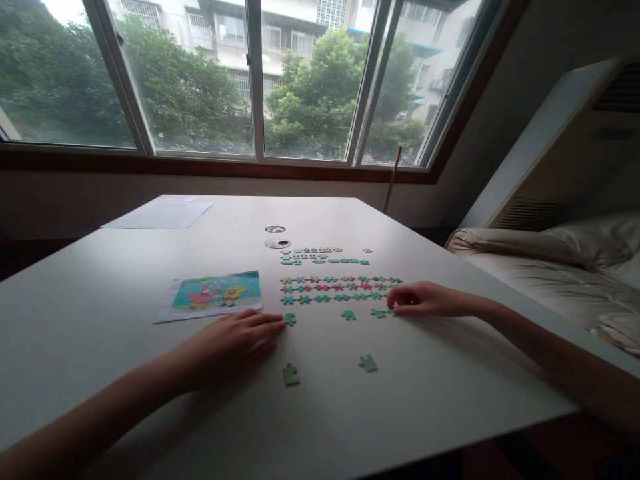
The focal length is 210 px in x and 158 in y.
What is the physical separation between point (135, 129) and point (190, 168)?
1.240 feet

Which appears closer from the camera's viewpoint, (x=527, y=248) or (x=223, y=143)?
(x=527, y=248)

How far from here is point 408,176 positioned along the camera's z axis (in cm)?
184.2

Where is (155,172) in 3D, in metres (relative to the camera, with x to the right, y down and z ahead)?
(-1.180, -0.642, 1.391)

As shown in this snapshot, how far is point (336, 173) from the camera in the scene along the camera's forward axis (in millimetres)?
1556

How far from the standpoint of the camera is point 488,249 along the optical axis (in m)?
1.358

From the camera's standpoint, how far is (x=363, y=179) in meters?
1.675

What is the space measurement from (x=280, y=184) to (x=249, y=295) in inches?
56.71

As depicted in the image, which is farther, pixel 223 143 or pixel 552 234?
pixel 223 143

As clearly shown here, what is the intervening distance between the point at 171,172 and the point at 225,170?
39.1cm

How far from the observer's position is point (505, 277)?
1130 mm

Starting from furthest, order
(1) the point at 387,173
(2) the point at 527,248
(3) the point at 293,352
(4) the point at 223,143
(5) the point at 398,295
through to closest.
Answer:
(4) the point at 223,143
(1) the point at 387,173
(2) the point at 527,248
(5) the point at 398,295
(3) the point at 293,352

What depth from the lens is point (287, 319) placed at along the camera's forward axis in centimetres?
30.6

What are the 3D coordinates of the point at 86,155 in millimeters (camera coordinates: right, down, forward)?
(-1557, -746, 1261)

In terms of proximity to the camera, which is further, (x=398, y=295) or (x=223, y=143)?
(x=223, y=143)

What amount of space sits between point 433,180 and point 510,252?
3.498 ft

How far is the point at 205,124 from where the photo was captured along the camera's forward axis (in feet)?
20.643

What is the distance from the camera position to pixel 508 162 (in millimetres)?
1537

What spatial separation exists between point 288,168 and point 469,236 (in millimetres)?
1371

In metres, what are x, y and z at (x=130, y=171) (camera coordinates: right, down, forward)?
(-1.340, -0.645, 1.357)

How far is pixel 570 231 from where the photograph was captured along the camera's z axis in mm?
1509

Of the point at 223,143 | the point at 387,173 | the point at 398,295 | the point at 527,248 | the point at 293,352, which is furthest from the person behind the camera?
the point at 223,143

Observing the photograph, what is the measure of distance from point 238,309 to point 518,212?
2.107 m
